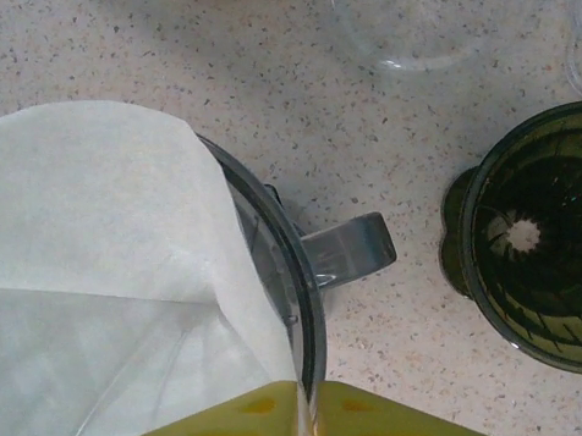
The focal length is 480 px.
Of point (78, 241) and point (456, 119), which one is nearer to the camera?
point (78, 241)

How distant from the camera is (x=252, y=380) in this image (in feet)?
0.472

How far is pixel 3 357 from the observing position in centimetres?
12.7

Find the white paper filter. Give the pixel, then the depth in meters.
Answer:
(80, 198), 0.117 meters

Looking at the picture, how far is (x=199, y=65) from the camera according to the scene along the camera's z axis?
286mm

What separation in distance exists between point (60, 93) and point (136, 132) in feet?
0.742

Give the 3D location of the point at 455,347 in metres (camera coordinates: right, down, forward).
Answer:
(0.092, 0.072, 0.263)

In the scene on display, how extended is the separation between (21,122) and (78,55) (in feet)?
0.722

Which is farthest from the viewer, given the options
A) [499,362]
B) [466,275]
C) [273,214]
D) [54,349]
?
[499,362]

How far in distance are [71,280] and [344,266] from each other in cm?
7.8

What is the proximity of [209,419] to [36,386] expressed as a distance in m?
0.082

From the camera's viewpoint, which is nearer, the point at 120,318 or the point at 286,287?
the point at 286,287

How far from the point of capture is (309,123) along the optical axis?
10.90 inches

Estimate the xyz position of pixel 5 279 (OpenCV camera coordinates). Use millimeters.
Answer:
(-76, 16, 127)

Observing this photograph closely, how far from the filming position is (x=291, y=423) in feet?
0.237

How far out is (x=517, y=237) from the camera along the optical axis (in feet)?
0.855

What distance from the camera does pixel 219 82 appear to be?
0.931 feet

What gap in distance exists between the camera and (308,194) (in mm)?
275
